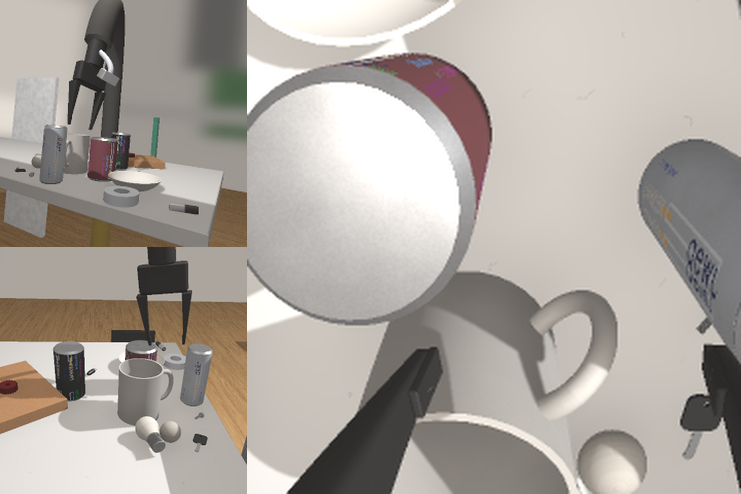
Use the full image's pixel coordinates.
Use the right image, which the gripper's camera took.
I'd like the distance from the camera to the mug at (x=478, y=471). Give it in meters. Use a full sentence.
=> Measured from the camera, the mug at (x=478, y=471) is 0.258 meters away.
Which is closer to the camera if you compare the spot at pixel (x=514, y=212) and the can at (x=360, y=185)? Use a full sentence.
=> Comparing how far the spot at pixel (x=514, y=212) and the can at (x=360, y=185) are from the camera, the nearer is the can at (x=360, y=185).
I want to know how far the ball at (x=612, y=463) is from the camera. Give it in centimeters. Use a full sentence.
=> Relative to the camera, the ball at (x=612, y=463) sits at a depth of 27.2 centimeters.
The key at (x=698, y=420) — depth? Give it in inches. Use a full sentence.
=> The camera sees the key at (x=698, y=420) at a depth of 11.8 inches.
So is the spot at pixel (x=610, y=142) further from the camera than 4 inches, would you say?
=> Yes
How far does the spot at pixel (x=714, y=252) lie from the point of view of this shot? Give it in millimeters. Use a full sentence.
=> From the lens, the spot at pixel (x=714, y=252) is about 154 millimeters away.
